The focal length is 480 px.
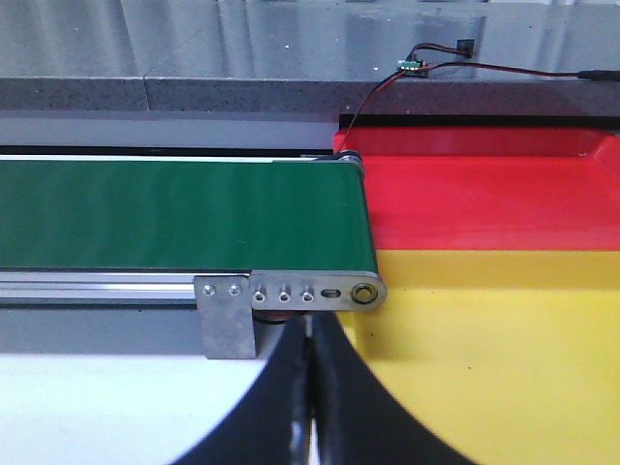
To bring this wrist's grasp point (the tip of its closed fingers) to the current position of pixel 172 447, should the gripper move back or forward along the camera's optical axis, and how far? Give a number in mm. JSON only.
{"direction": "forward", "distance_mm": 149}

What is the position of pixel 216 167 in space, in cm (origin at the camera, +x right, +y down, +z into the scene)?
(-7.7, -4.6, 40.3)

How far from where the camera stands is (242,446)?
0.064 m

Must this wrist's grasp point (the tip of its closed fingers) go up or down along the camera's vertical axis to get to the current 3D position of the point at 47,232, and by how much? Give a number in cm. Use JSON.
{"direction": "up", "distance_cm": 2.4}

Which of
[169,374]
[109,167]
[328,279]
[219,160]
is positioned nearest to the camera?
[328,279]

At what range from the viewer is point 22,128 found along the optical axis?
0.578 m

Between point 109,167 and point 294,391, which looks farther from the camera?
point 109,167

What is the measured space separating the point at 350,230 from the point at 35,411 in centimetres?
22.1

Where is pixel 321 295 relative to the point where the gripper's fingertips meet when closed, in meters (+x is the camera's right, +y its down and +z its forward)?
(0.005, 0.013, 0.170)

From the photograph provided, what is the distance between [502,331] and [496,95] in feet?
0.988

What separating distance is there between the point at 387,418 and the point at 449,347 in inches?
10.69

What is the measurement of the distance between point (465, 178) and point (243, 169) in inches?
10.41

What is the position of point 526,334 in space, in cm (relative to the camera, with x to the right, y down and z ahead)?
(15.1, 7.8, 33.2)

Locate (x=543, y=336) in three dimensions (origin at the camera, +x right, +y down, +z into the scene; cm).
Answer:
(16.2, 7.9, 33.0)

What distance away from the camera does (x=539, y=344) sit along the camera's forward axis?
32.4 cm

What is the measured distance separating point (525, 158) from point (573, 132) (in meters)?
0.059

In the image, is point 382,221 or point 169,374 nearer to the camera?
point 169,374

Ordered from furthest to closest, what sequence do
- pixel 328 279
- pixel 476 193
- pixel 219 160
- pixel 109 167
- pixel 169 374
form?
pixel 219 160, pixel 476 193, pixel 109 167, pixel 169 374, pixel 328 279

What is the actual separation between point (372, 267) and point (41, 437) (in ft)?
0.694

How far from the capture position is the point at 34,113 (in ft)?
1.852

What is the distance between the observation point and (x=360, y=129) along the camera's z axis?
566 millimetres

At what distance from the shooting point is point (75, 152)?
597 millimetres

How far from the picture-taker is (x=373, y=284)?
11.09 inches

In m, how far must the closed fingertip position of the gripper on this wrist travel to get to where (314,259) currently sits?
0.178

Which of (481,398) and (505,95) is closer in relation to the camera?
(481,398)

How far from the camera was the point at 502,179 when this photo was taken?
529 mm

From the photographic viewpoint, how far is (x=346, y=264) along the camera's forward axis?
0.948 ft
